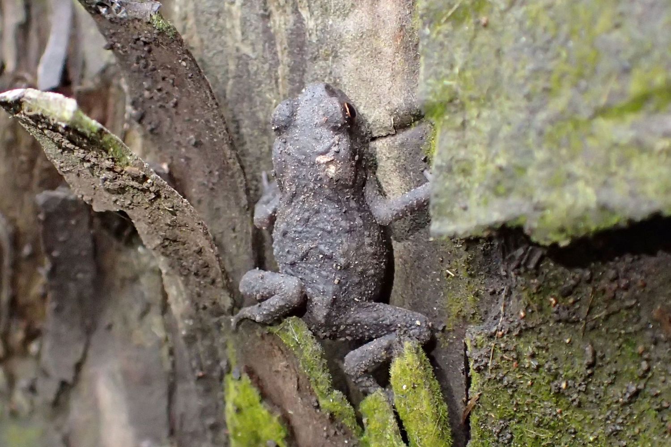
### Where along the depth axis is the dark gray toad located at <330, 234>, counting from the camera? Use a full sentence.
The dark gray toad located at <330, 234> lies at roughly 2.7 inches from the camera.

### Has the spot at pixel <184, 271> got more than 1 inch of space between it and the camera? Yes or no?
Yes.

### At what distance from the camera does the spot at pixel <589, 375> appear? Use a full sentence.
By my estimate, the spot at pixel <589, 375> is 2.3 inches from the camera.

